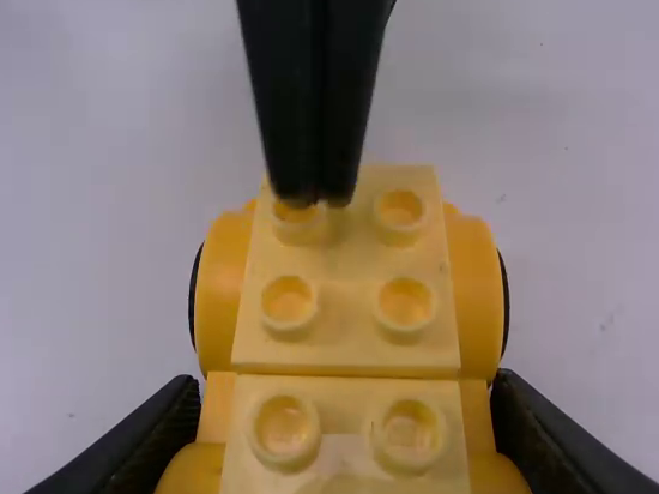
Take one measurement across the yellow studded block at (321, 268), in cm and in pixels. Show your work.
Actual size ≈ 3.3 cm
Edge pixels: (247, 267), (449, 272)
Size in the image = √((449 - 247)² + (272 - 267)²) = 202 px
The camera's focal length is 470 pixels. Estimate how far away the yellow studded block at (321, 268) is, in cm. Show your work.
Distance = focal length · actual size / size in the image = 470 · 3.3 / 202 = 7.7 cm
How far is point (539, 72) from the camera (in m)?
0.163
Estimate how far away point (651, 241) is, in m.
0.125
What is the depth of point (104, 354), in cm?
11.1
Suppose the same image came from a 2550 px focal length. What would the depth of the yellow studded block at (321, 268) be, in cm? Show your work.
Distance = focal length · actual size / size in the image = 2550 · 3.3 / 202 = 41.7 cm
